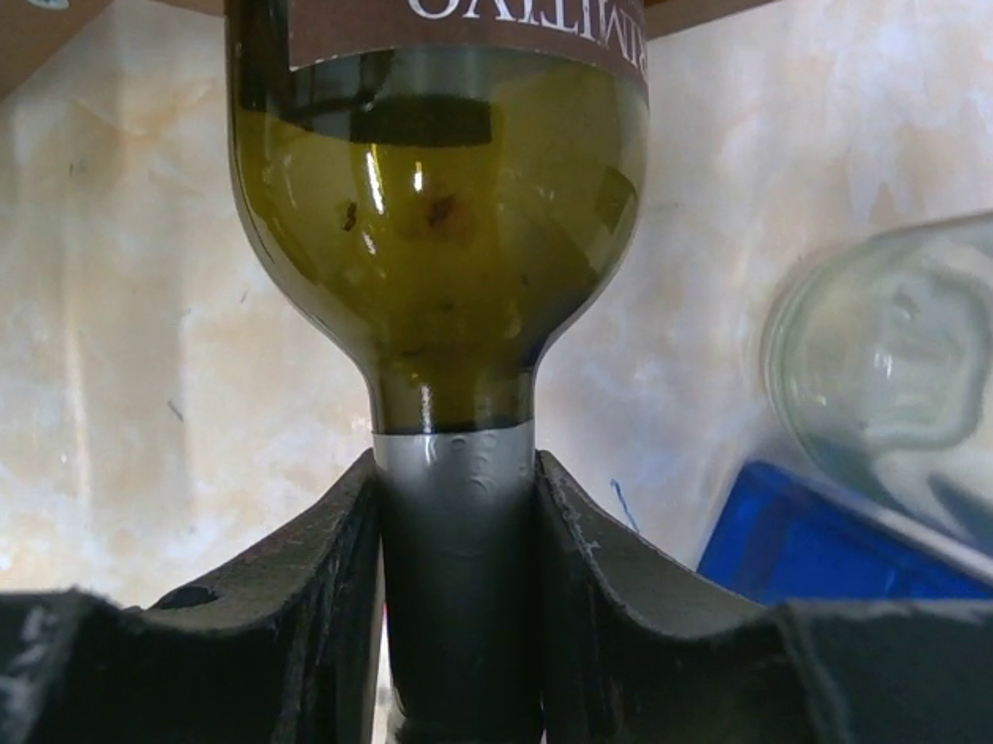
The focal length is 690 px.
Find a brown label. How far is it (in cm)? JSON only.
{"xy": [567, 21], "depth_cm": 9.7}
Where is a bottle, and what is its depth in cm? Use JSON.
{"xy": [441, 108], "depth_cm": 9.4}
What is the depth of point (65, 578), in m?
0.228
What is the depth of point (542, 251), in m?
0.103
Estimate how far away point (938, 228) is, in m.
0.216
